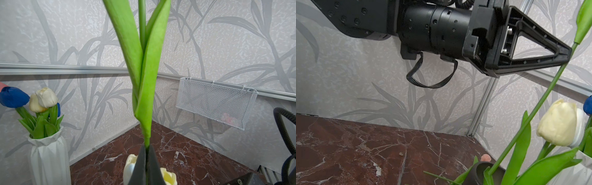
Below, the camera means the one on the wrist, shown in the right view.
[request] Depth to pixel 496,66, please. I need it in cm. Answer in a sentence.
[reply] In this image, the depth of pixel 496,66 is roughly 18cm.
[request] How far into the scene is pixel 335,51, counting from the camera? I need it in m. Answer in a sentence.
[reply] Looking through the camera, pixel 335,51 is about 0.61m away.
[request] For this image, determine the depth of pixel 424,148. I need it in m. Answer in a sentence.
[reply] The distance from the camera to pixel 424,148 is 0.61m.
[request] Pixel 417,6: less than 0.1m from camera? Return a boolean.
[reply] False
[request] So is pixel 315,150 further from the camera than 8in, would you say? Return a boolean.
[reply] True
